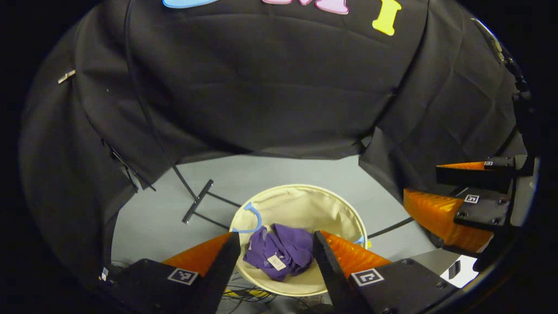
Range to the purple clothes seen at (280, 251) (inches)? Approx. 21.9in
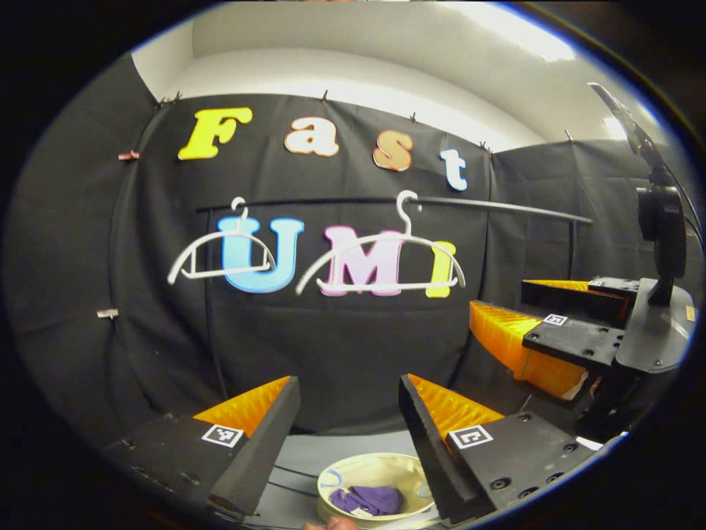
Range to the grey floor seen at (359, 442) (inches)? Approx. 34.6in
